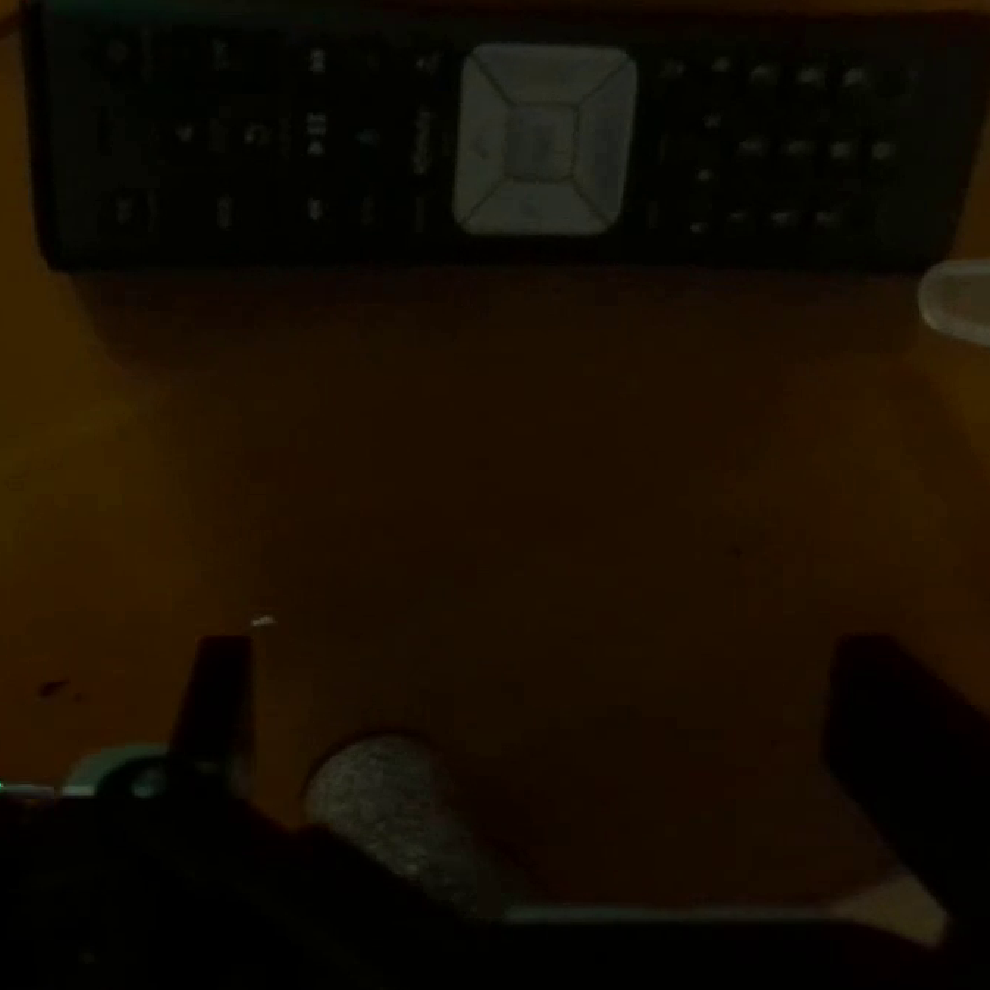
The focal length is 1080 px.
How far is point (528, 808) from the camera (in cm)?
29.9
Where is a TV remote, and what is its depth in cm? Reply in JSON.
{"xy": [338, 221], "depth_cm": 21.5}
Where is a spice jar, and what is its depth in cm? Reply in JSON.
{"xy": [389, 793], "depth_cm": 26.8}
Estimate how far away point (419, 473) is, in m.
0.257
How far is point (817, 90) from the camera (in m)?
0.221
